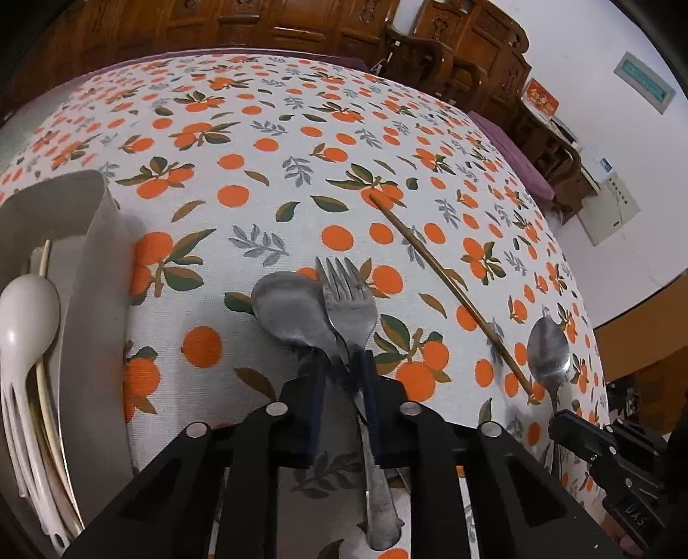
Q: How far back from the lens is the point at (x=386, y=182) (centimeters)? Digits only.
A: 21.7
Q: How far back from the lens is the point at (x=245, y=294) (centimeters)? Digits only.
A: 13.5
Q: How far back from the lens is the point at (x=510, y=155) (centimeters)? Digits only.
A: 71.7
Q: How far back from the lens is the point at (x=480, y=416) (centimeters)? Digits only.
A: 14.6
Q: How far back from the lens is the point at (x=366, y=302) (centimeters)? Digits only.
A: 13.8
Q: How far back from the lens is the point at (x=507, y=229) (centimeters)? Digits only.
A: 26.2
